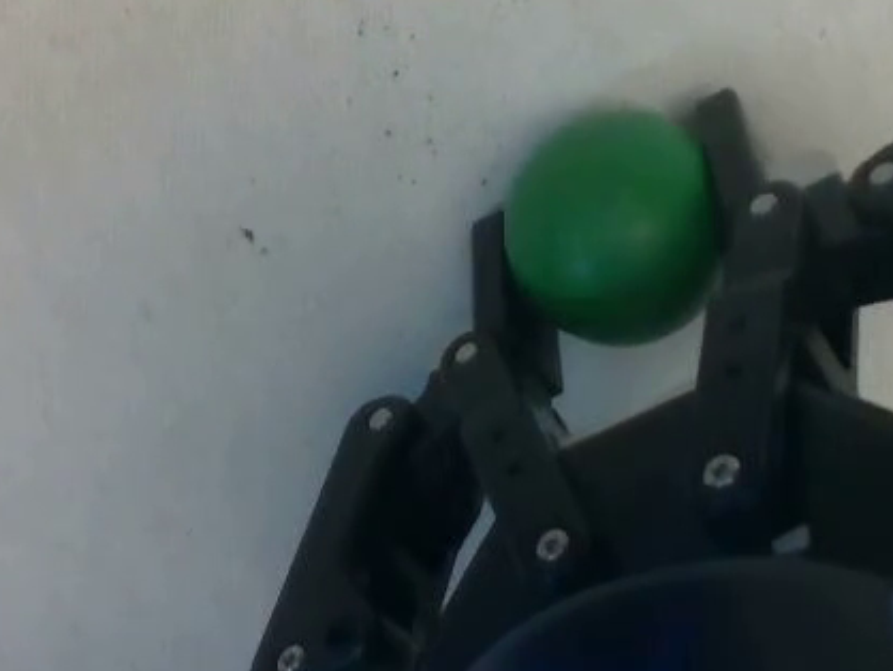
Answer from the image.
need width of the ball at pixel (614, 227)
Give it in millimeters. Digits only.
39
